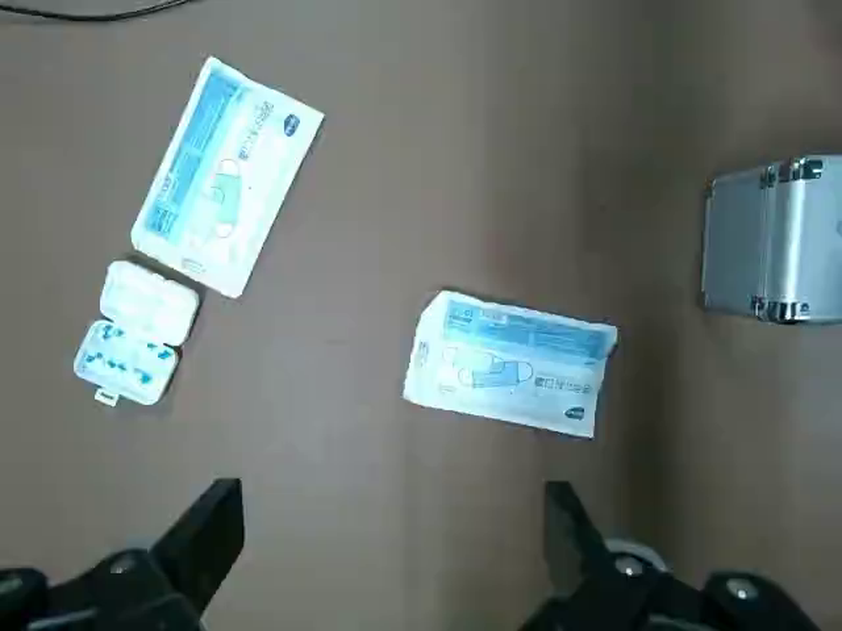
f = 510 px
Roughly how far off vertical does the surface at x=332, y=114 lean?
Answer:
90°
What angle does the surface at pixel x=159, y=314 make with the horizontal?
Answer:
3°
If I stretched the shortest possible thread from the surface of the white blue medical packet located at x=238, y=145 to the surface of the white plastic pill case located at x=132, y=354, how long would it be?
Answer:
1.3 cm
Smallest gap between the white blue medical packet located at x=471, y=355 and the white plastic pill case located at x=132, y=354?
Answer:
26.4 cm
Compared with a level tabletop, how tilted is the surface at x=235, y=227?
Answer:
3°
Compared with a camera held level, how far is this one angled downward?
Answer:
84°
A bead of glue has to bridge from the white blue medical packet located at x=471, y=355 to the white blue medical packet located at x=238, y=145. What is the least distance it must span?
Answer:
20.8 cm
